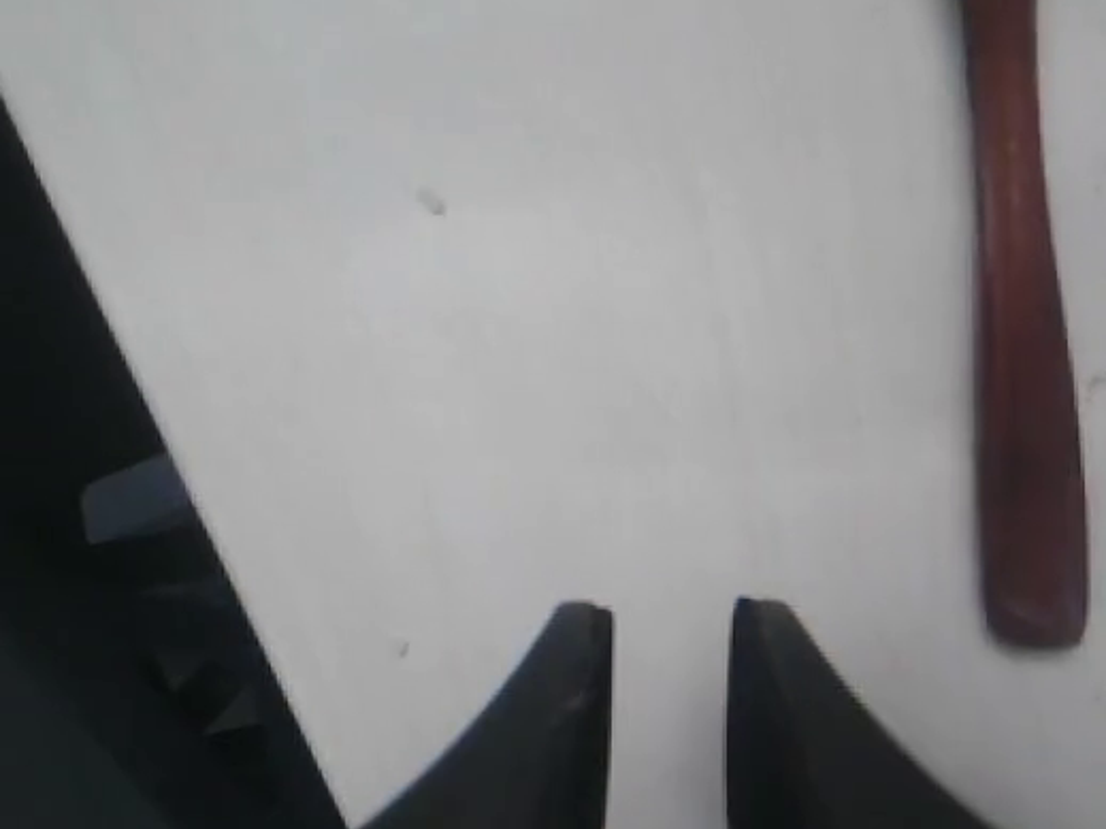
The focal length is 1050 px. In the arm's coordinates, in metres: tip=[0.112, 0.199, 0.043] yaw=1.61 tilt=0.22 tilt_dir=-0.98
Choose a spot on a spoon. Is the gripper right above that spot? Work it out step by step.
Spoon: at (1021, 354)
Spot straight below the gripper: (731, 463)
Offset right in the image ~ 0.038 m
Offset up in the image ~ 0.026 m
Image right, in the arm's axes = (cos(yaw), sin(yaw)) = (cos(1.61), sin(1.61)) = (-0.039, 0.999)
Image up, in the arm's axes = (-sin(yaw), cos(yaw)) = (-0.999, -0.039)
Move = offset right * image right + offset up * image up = 0.038 * (-0.039, 0.999) + 0.026 * (-0.999, -0.039) = (-0.027, 0.037) m
Goal = tip + move = (0.112, 0.199) + (-0.027, 0.037) = (0.085, 0.236) m
Distance to move = sqrt((-0.027)**2 + 0.037**2) = 0.046 m
Lined up (within 0.02 m)? 0.046 >= 0.02, so no
